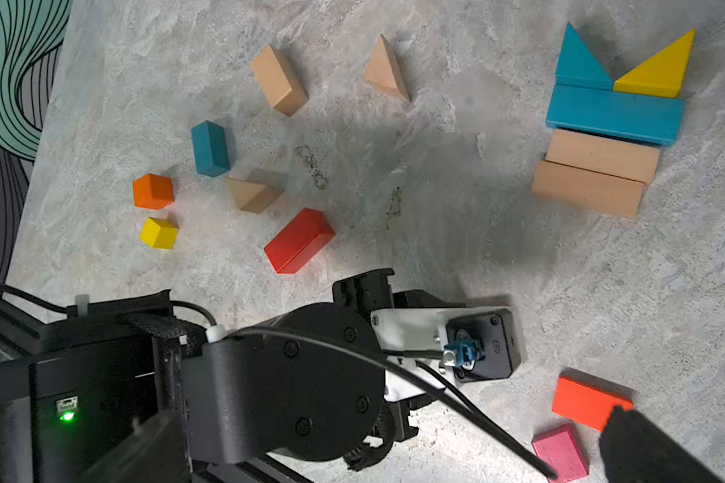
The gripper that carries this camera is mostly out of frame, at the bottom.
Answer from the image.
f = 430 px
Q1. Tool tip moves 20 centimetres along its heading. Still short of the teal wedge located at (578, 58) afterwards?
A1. Yes.

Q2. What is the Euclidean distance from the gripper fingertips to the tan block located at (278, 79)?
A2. About 40.2 centimetres.

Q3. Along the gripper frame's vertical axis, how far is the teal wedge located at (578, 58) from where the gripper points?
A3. Up 4.8 centimetres.

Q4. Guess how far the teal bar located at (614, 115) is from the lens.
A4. About 32.3 centimetres.

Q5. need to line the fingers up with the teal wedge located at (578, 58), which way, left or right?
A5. Right.

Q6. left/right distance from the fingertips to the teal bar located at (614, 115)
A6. Right 16.8 centimetres.

